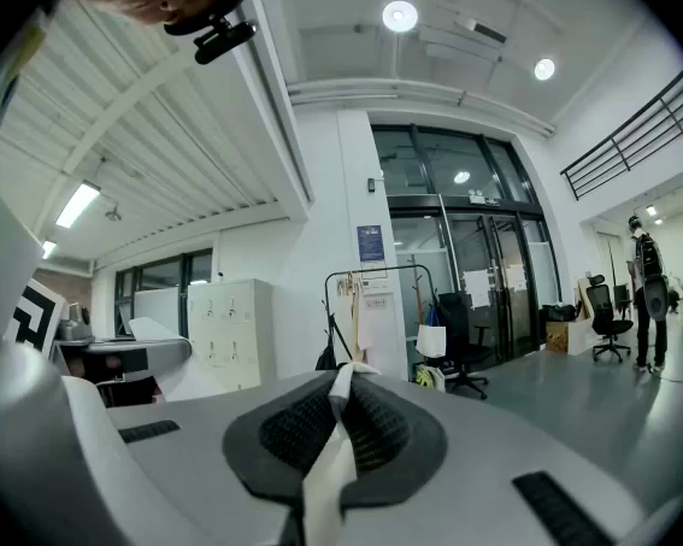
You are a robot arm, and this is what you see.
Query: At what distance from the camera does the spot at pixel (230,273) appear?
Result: Approximately 2.24 m.
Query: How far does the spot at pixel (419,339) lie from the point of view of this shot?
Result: Approximately 1.71 m.
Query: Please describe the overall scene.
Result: The photo shows a bright indoor workspace with white walls, a grey floor and a high ceiling, seen through a wide-angle lens. A gripper fills the foreground, while storage units, a garment rack and dark-framed glass doors stand behind it. A person stands on the right near an office chair.
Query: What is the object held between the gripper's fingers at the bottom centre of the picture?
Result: It is a strip of white, flexible material.
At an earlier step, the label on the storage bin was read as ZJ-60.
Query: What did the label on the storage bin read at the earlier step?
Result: ZJ-60
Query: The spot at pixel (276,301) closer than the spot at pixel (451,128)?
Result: Yes.
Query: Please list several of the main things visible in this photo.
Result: Gripper, lockers, clothes rack, office chairs, glass doors, person
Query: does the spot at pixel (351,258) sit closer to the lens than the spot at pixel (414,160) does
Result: Yes.
